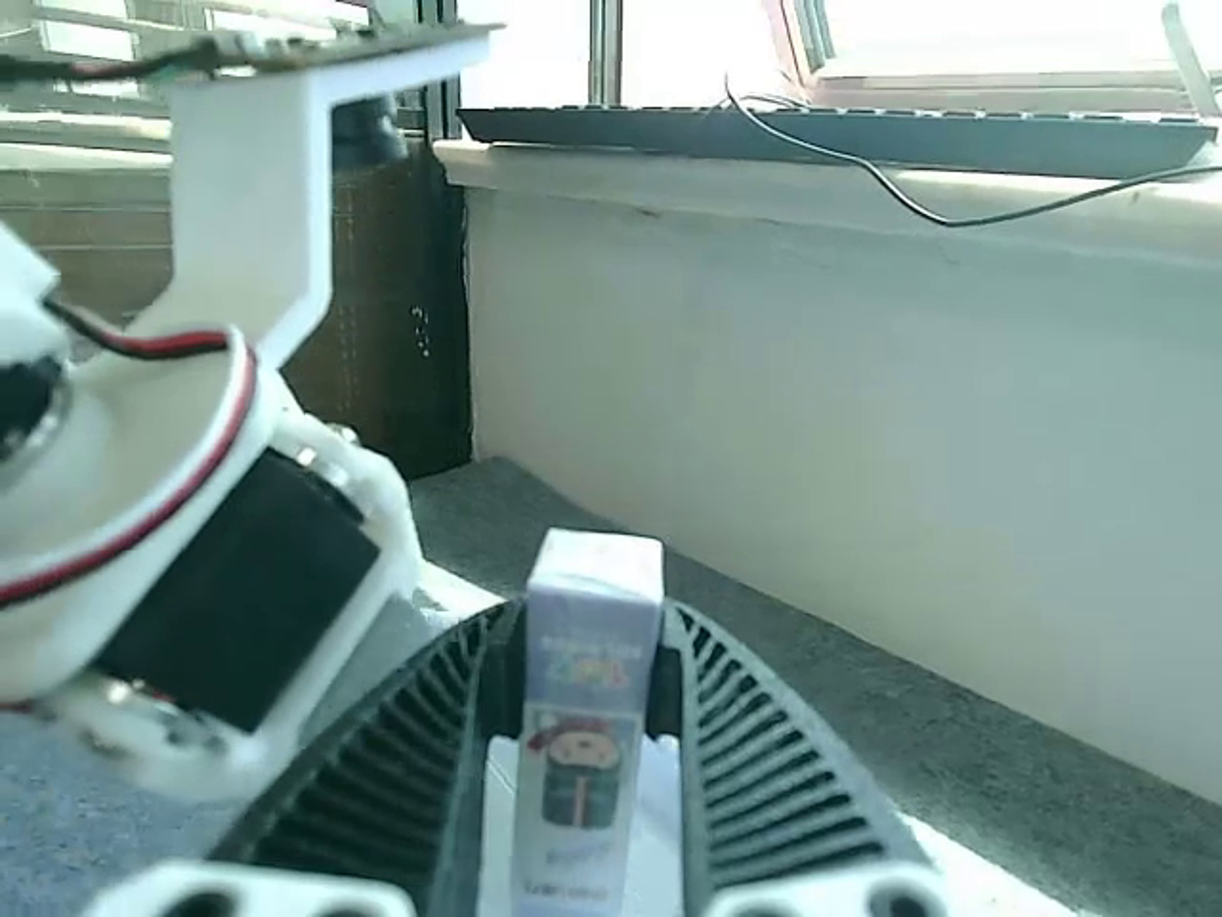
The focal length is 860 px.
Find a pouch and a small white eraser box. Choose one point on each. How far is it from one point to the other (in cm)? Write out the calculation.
Pouch: at (573, 841), depth ≈ 12.7 cm
Small white eraser box: at (583, 736), depth ≈ 11.9 cm
Difference in the image plane ≈ 1.8 cm
Depth difference = 12.7 − 11.9 = 0.8 cm
Distance = √(difference in the image plane² + depth difference²) = √(1.8² + 0.8²) = 2.0 cm
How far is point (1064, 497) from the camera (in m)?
0.420
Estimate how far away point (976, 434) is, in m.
0.445
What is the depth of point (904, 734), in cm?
43.6
